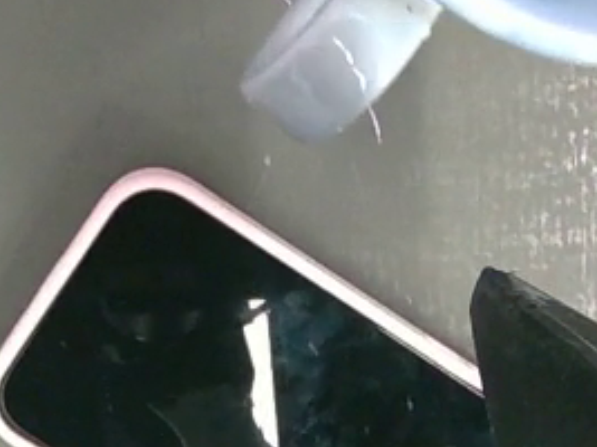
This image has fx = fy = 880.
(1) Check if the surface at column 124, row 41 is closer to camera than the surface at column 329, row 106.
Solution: Nope
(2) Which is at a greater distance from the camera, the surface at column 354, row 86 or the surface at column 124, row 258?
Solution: The surface at column 124, row 258
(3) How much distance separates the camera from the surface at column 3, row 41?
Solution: 19.0 cm
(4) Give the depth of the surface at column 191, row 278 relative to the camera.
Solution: 20.0 cm
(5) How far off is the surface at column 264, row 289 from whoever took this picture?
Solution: 20.3 cm
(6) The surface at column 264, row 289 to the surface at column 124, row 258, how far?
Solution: 3.3 cm
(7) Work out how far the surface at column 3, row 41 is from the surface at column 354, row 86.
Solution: 10.6 cm
